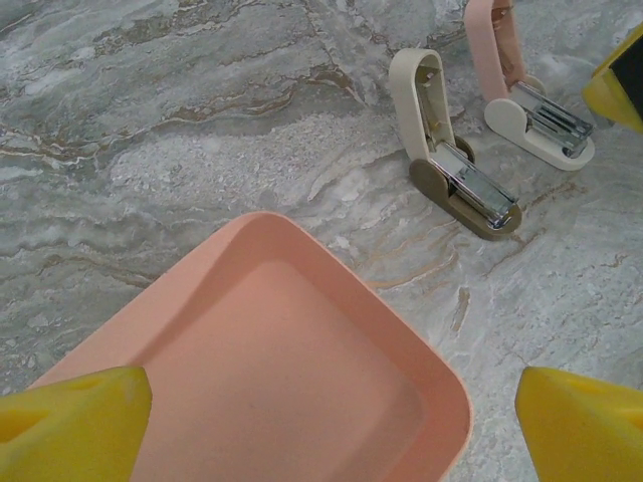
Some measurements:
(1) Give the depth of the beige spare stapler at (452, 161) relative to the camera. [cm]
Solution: 21.3 centimetres
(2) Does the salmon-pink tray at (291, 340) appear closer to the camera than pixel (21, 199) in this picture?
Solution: yes
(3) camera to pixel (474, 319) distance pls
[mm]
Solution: 201 millimetres
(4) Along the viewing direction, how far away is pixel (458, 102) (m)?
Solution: 0.258 metres
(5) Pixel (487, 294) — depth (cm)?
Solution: 20.6 centimetres
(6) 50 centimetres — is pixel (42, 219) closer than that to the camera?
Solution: yes
